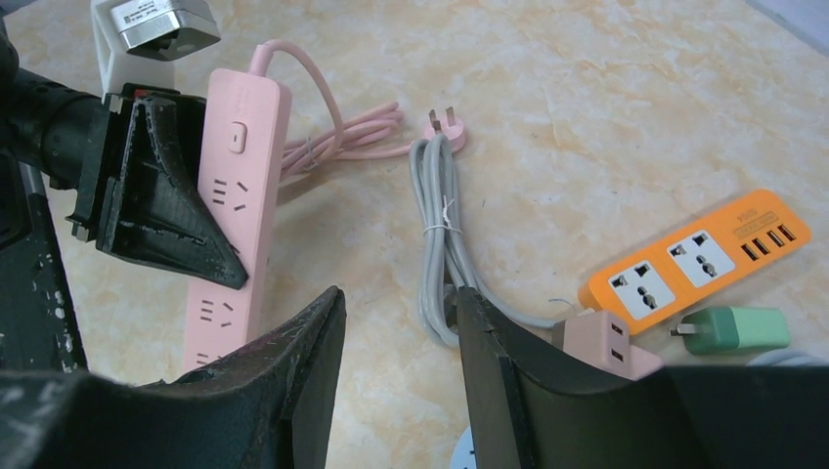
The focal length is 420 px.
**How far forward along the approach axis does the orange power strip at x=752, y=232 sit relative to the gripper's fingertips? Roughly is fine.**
11 cm.

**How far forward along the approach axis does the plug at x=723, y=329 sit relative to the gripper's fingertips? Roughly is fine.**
5 cm.

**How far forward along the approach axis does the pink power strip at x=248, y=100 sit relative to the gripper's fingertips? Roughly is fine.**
14 cm.

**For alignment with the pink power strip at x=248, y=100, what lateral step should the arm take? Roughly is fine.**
9 cm left.

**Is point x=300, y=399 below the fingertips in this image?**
Yes.

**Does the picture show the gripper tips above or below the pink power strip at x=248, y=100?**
Below.

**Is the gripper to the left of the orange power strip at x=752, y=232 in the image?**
Yes.

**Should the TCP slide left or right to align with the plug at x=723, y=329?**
Right.

